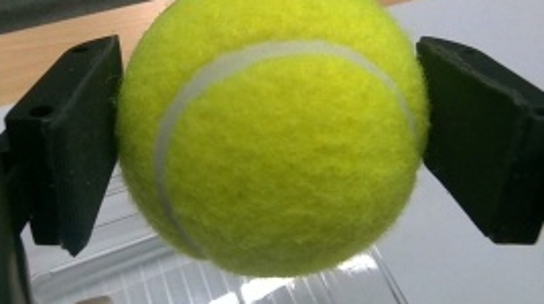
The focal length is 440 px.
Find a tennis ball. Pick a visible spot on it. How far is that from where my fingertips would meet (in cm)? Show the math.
Where the fingertips would meet: pixel (259, 86), depth ≈ 10.8 cm
Tennis ball: pixel (273, 100), depth ≈ 7.9 cm
Forward = object depth − fingertip depth = 7.9 − 10.8 = -2.9 cm
Right of the fingertips ≈ 0.1 cm
Down from the fingertips ≈ 0.4 cm
Distance = √(forward² + right² + down²) = √((-2.9)² + 0.1² + 0.4²) = 2.9 cm
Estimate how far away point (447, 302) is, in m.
0.237
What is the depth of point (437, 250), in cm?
25.5
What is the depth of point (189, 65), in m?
0.085
